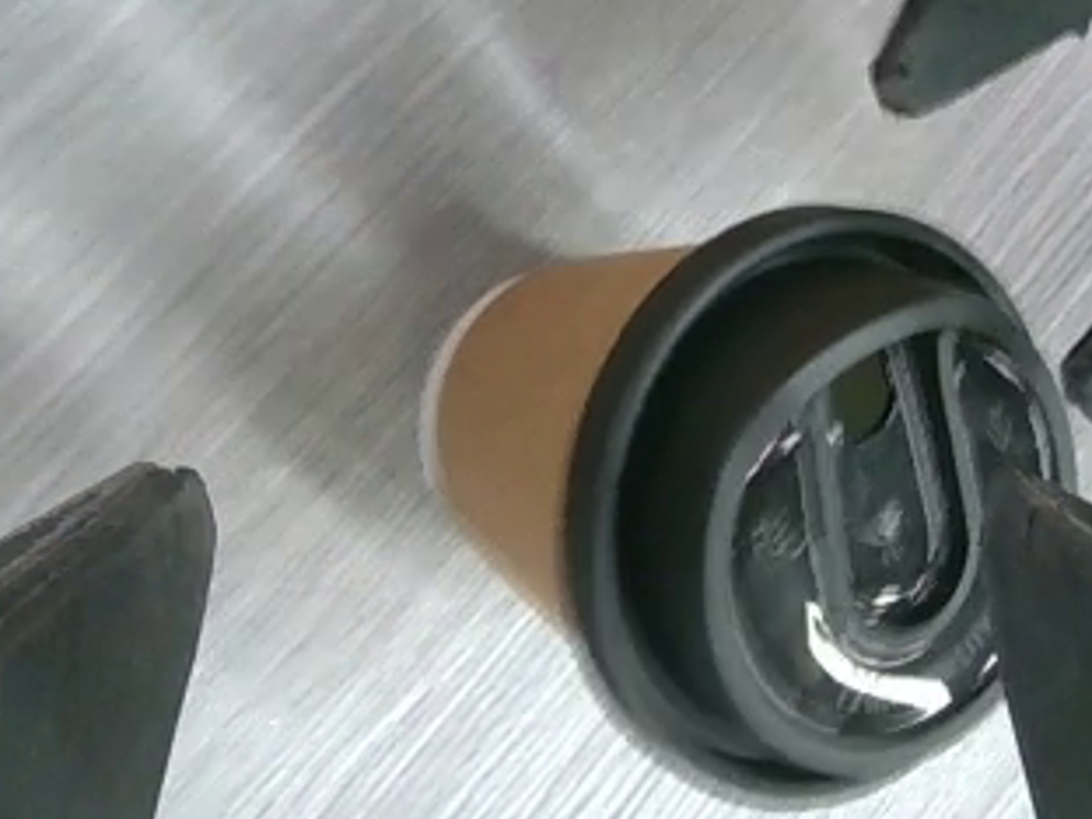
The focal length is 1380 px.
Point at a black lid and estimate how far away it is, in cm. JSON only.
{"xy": [810, 407], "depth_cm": 18.2}
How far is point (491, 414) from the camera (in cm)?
23.2
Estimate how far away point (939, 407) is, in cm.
19.4
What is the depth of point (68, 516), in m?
0.123
